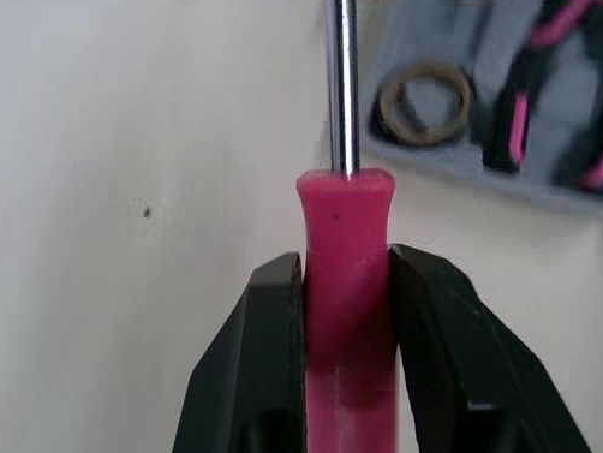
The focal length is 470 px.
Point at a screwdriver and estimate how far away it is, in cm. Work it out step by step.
Pixel: (352, 391)
Edges: (306, 218), (387, 217)
Size in pixels = √((387 - 306)² + (218 - 217)²) = 81 px
Real size ≈ 1.6 cm
Depth = focal length × real size / size in pixels = 470 × 1.6 / 81 = 9.3 cm
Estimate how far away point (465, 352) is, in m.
0.064
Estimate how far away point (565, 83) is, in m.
0.190
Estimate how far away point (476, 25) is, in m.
0.206
